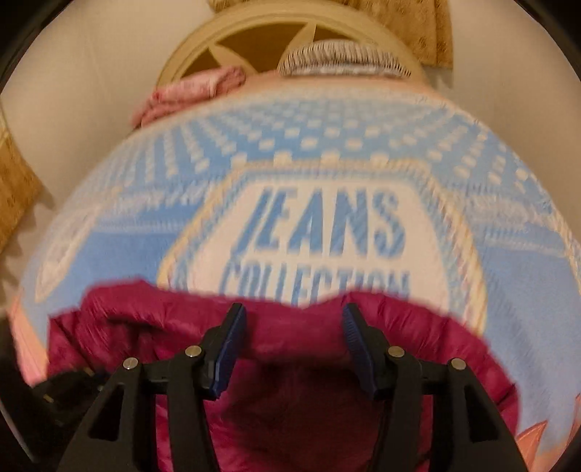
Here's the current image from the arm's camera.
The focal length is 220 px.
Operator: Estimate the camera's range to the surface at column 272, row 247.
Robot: Approx. 0.22 m
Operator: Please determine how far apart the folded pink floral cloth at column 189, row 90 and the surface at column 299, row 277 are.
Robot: Approx. 0.99 m
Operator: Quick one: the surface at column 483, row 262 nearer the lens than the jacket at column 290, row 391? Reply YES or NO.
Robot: NO
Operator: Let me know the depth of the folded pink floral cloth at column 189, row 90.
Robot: Approx. 0.71 m
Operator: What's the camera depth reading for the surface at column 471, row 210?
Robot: Approx. 0.20 m
